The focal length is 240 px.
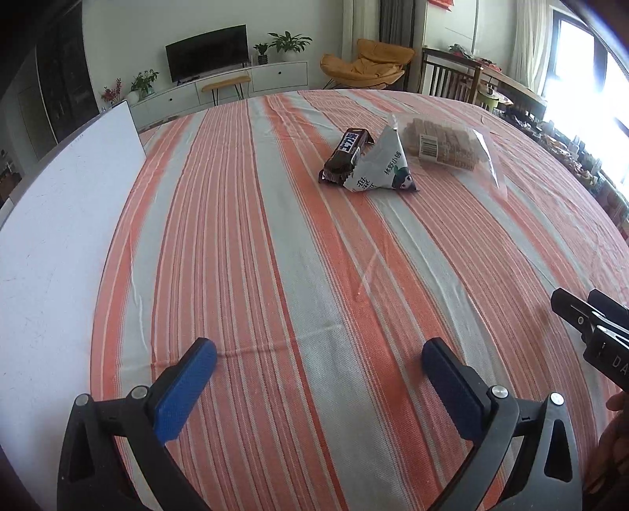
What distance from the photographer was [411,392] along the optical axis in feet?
0.323

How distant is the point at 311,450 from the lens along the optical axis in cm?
8.4

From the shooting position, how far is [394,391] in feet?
0.327

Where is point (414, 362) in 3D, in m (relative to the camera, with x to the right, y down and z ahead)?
(0.048, 0.046, 0.108)

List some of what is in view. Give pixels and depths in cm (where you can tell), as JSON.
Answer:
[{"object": "white board", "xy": [59, 220]}, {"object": "dark chocolate bar", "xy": [346, 155], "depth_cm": 18.9}, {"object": "striped tablecloth", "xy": [275, 236], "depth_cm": 15.7}]

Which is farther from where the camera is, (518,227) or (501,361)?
(518,227)

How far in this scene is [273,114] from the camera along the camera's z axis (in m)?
0.312

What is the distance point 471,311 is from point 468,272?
30mm

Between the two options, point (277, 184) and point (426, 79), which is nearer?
point (277, 184)

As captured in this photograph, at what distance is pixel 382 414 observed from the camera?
9.3 centimetres

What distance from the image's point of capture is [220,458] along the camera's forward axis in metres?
0.079

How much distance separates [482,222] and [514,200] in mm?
89

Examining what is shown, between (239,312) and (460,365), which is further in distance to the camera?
(239,312)

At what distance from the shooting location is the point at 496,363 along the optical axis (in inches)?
4.01

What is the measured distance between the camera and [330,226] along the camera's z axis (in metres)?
0.162

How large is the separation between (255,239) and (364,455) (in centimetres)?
14.0

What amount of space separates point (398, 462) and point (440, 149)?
0.243 metres

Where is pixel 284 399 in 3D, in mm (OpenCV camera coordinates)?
(-15, 59, 98)
